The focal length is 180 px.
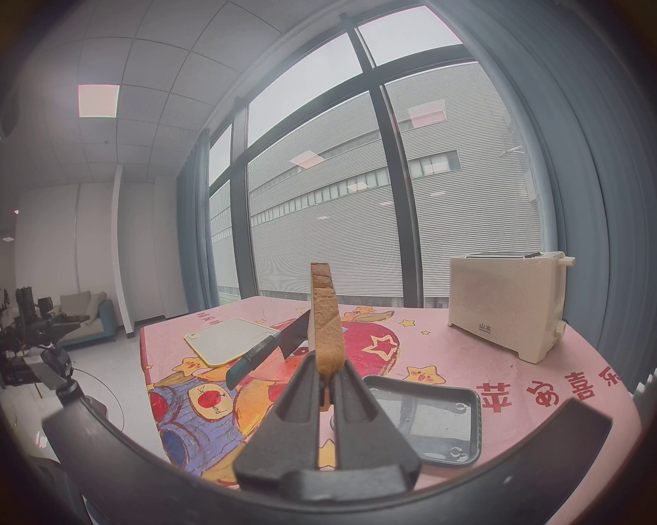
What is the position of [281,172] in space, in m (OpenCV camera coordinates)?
(-0.368, -0.711, 1.308)

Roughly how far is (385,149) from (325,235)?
0.602 m

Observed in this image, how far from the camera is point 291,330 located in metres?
0.330

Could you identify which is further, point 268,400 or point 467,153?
point 467,153

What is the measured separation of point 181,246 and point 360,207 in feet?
9.479

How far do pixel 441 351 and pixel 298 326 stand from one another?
0.279 metres

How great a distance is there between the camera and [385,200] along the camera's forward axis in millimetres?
874

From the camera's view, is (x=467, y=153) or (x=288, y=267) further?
(x=288, y=267)

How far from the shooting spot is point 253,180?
1.551 m

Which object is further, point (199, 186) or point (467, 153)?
point (199, 186)

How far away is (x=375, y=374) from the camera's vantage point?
0.800 ft

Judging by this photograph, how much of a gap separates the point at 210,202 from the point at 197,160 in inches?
23.39

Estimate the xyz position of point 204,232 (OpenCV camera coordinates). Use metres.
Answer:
(-1.454, -0.350, 1.837)

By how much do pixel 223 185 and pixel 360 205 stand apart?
1750mm

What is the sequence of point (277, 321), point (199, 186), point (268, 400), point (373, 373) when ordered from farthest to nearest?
point (199, 186), point (277, 321), point (373, 373), point (268, 400)

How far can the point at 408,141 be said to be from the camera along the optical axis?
741 mm

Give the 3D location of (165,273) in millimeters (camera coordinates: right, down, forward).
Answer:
(-2800, 205, 2408)

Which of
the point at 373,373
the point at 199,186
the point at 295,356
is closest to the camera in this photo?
the point at 373,373

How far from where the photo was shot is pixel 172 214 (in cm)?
250.1

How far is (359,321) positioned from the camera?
1.526 ft

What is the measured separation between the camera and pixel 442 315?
0.401m

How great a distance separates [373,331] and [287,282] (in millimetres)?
1089

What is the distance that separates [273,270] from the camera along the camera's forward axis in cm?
148.4
